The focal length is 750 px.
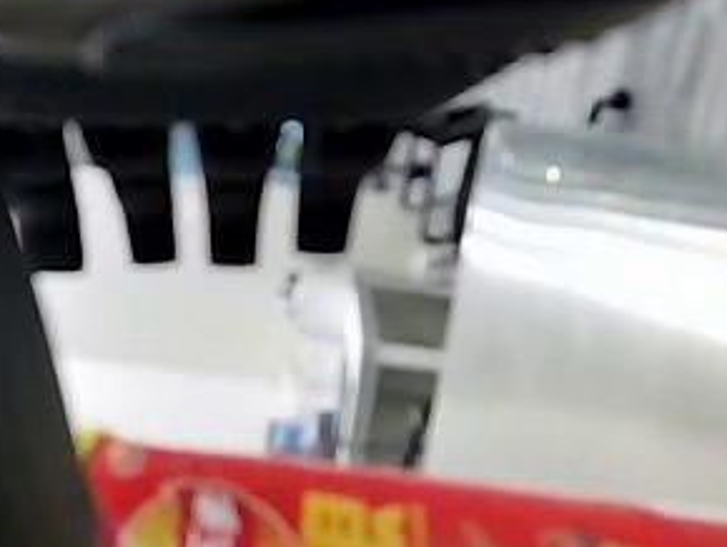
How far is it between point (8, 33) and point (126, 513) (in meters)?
0.156

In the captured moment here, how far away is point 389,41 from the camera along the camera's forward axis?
71 mm

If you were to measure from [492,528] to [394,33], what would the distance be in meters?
0.153

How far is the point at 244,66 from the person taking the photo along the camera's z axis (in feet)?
0.227

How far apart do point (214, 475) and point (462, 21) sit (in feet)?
0.510

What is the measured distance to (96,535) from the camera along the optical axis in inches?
3.58

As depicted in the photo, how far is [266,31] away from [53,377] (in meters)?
0.046

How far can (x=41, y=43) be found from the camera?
0.059 m

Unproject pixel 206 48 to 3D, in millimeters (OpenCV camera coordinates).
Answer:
(-14, -20, 65)

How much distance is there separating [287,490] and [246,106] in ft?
0.455

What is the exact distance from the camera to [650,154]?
17.16 inches

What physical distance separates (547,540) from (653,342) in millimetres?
235

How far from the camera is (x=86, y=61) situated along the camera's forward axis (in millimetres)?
63

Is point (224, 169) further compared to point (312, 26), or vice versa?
point (224, 169)

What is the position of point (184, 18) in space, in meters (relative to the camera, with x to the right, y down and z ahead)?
(-0.015, -0.021, 0.060)

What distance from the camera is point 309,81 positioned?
75mm

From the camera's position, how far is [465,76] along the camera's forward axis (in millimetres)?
79

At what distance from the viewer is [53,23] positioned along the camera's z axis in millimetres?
57

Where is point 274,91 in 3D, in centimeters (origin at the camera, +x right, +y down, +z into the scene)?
(-0.9, -1.8, 7.5)
